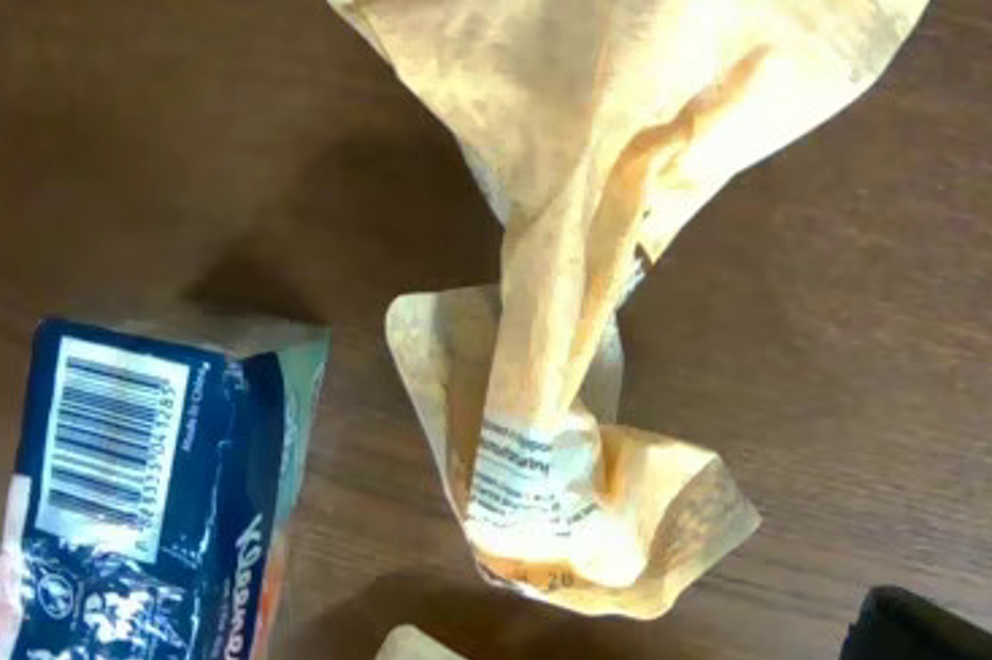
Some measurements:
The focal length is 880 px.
Is the statement 'the tan paper packet near <639, 31> is to the left of the gripper, as the camera sees it' false or true?
a) true
b) false
b
To put a marker next to the blue packet near <133, 585> on the side nearest the tan paper packet near <639, 31>, should it go on the left or right of the blue packet near <133, 585> in the photo?
a) right
b) left
a
If this photo were cut into a left photo and a right photo, which one, right or left, would the blue packet near <133, 585> mostly be missing from?
a) left
b) right
b
